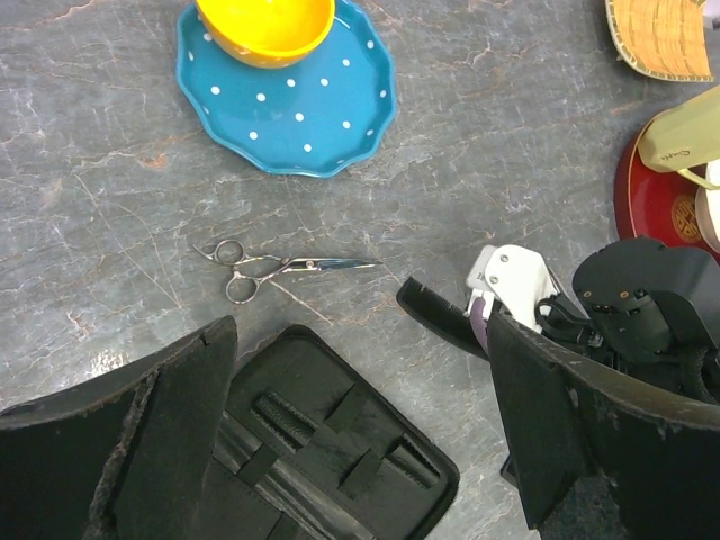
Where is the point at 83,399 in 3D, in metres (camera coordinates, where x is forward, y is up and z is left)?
(0.081, -0.024, 0.052)

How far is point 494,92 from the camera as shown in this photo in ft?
1.664

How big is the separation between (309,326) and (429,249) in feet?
0.477

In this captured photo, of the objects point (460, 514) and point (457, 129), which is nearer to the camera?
point (460, 514)

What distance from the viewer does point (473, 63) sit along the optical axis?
0.500 metres

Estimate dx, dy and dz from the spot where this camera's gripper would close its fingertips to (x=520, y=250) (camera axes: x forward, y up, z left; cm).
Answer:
(18.2, 3.5, -11.7)

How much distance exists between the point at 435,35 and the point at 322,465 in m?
0.456

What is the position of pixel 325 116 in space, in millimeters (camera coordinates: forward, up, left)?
(410, 145, 38)

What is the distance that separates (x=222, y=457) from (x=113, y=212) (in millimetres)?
211

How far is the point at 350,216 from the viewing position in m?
0.419

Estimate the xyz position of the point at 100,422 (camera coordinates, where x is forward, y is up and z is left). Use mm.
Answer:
(74, -25, 45)

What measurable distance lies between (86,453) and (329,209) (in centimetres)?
35.2

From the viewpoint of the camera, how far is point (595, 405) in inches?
3.14

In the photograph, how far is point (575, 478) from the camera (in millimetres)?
87

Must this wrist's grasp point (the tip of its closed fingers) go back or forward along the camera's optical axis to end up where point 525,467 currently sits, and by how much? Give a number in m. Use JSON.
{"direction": "back", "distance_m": 0.035}

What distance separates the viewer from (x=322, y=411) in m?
0.377

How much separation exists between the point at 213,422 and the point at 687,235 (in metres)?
0.686

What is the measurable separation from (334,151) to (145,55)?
17.6 cm

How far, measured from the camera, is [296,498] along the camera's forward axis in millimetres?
368

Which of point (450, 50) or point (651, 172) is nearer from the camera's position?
point (450, 50)

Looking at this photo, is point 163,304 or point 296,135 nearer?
point 163,304

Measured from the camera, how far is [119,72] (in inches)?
14.02

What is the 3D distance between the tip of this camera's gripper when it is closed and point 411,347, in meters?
0.286

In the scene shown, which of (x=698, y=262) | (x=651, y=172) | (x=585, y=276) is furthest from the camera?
(x=651, y=172)

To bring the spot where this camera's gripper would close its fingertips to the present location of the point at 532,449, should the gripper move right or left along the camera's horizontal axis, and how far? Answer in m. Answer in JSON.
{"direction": "right", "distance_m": 0.043}

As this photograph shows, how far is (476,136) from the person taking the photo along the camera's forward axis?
48.9cm

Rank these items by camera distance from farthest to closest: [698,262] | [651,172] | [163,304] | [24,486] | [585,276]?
[651,172] → [163,304] → [585,276] → [698,262] → [24,486]
